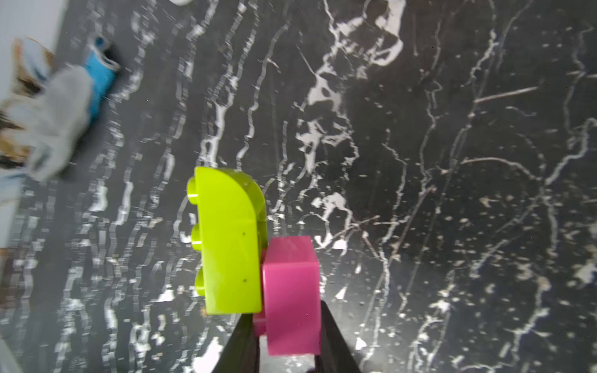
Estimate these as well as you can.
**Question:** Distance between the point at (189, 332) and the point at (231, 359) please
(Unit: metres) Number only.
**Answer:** 0.187

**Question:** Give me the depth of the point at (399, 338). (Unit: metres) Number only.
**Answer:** 0.142

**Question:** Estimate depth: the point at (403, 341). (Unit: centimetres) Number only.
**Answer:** 14.1

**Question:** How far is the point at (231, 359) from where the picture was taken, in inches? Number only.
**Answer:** 2.3

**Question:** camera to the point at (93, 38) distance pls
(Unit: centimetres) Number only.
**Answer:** 30.5

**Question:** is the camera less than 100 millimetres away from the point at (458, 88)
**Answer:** No

